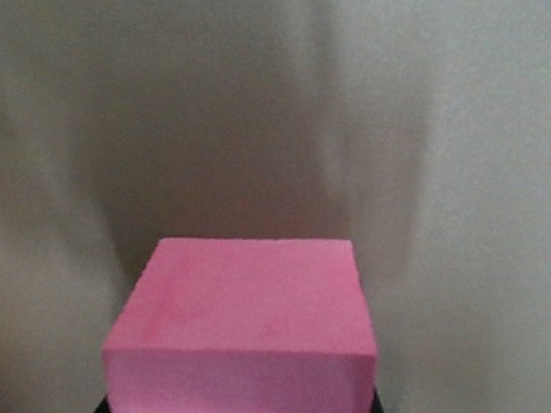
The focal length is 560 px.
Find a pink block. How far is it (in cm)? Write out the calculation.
Pixel: (240, 346)
Edges: (109, 392), (371, 392)
Apparent size = 371 - 109 = 262 px
Actual size ≈ 5.6 cm
Depth = focal length × actual size / apparent size = 560 × 5.6 / 262 = 12.0 cm
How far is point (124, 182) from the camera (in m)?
0.167
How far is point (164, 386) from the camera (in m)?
0.116
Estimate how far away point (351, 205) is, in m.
0.167
